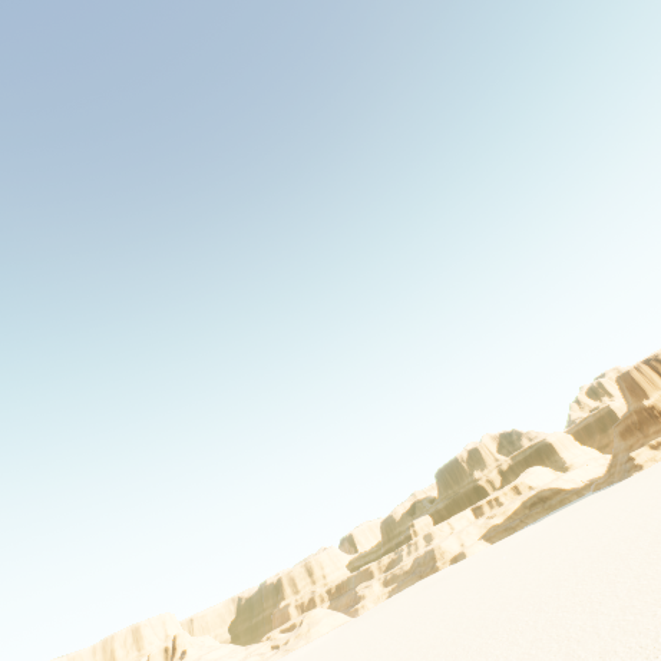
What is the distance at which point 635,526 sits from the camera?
29070mm

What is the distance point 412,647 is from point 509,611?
8398mm

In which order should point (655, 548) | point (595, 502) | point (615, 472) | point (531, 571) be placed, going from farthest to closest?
point (615, 472), point (595, 502), point (531, 571), point (655, 548)

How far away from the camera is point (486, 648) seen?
1937cm

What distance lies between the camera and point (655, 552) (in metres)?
20.3

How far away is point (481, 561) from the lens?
66488mm

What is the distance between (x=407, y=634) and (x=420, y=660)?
12960 millimetres

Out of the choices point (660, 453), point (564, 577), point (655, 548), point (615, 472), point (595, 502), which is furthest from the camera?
point (615, 472)

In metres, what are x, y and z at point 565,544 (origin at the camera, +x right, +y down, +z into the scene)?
(20.30, 18.58, 38.30)

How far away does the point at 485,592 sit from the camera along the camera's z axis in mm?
35187

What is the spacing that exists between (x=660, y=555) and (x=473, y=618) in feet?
41.5

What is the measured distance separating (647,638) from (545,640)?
17.6ft

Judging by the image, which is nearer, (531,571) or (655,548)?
(655,548)

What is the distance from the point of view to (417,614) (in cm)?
4449

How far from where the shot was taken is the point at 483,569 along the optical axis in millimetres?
53194

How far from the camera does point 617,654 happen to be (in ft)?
39.6

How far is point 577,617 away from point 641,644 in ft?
19.5

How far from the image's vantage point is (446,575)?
71.7 m

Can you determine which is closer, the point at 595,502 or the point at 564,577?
the point at 564,577

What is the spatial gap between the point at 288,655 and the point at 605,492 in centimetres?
5916

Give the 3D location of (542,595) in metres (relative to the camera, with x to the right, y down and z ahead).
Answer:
(11.43, 14.36, 23.74)

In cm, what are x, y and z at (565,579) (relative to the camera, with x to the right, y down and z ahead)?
(1309, 1396, 2457)

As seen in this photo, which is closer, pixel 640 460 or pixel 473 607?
pixel 473 607
